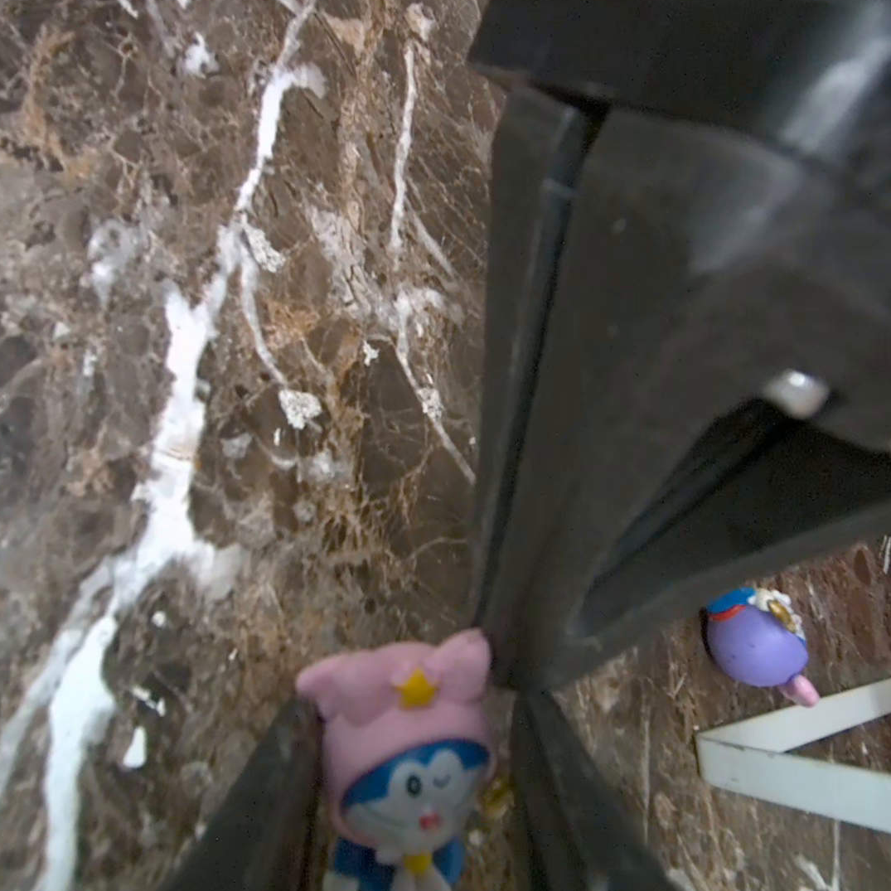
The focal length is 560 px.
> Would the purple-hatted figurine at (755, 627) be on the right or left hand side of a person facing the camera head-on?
Left
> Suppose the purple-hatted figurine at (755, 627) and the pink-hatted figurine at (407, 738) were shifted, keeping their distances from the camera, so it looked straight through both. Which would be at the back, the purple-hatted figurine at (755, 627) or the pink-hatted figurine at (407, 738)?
The purple-hatted figurine
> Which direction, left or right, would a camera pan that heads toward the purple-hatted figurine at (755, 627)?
Right
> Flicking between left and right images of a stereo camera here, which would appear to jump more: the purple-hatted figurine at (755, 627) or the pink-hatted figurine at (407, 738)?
The pink-hatted figurine
